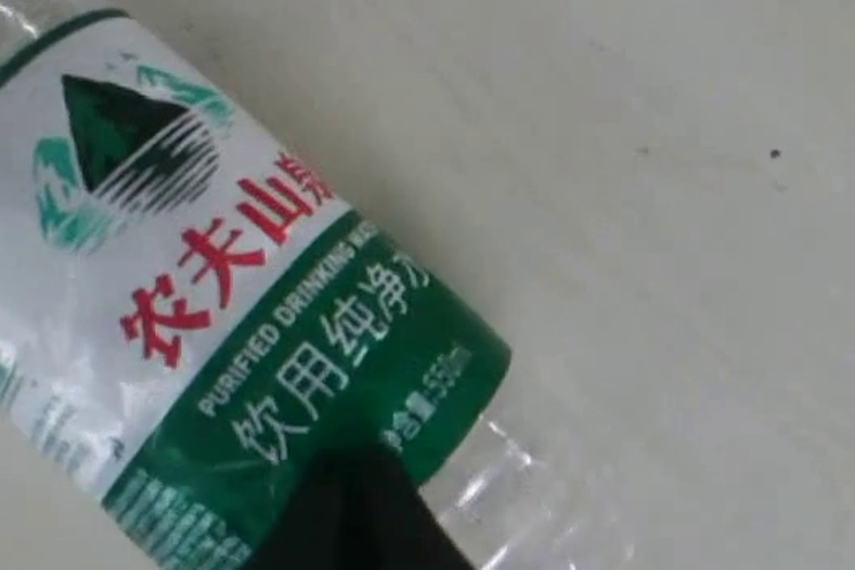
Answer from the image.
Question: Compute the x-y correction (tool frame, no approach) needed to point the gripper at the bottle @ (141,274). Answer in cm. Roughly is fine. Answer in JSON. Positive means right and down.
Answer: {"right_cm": -3, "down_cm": -3}

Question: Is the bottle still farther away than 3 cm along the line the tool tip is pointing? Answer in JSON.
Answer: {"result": false}

